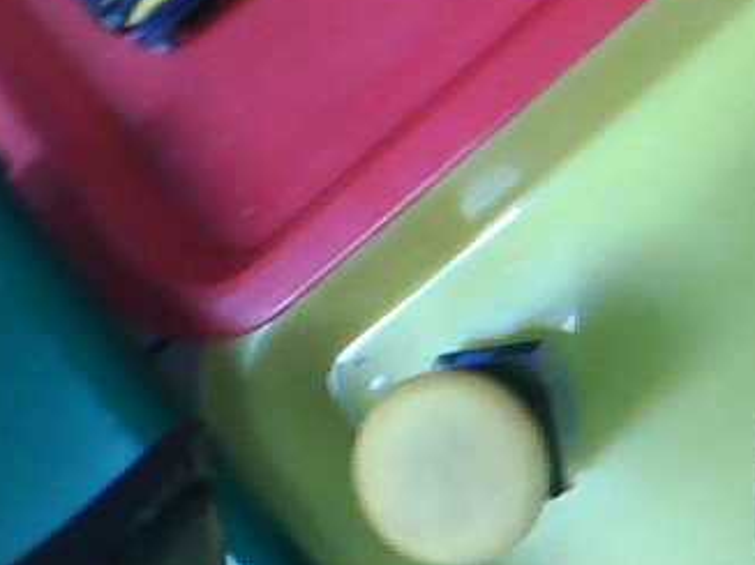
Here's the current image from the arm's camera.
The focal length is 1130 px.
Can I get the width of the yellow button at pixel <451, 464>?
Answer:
0.037 metres
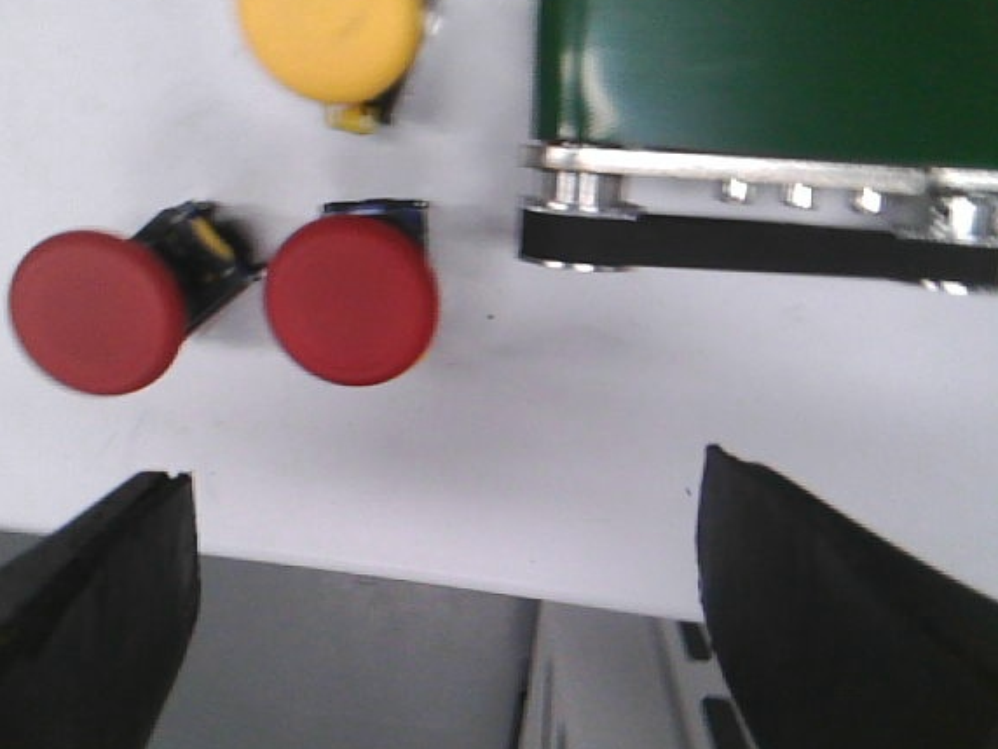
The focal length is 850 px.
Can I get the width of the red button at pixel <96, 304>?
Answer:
0.038 metres
